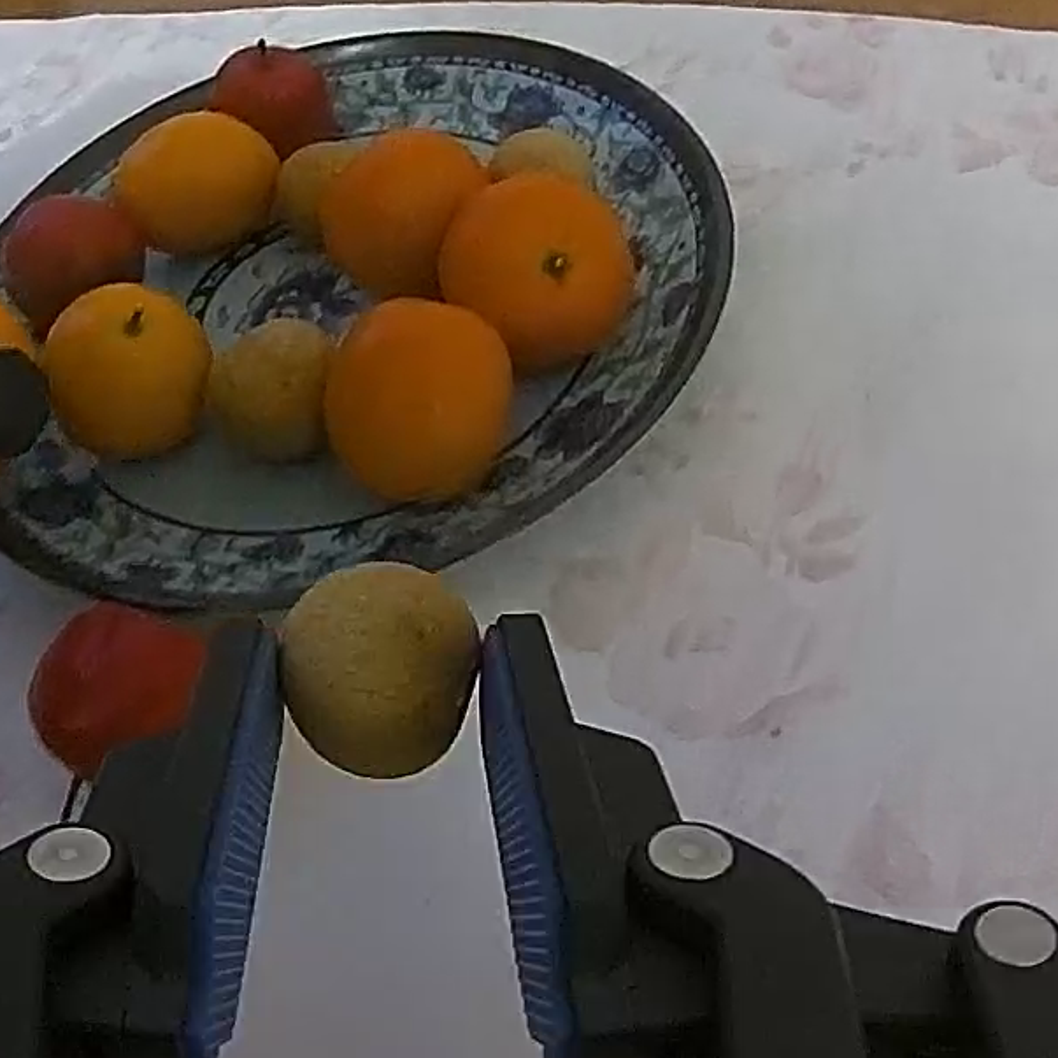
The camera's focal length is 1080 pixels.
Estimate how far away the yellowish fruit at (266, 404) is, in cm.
19.9
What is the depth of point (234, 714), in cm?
9.9
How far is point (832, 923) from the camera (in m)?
0.07
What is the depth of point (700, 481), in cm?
18.5
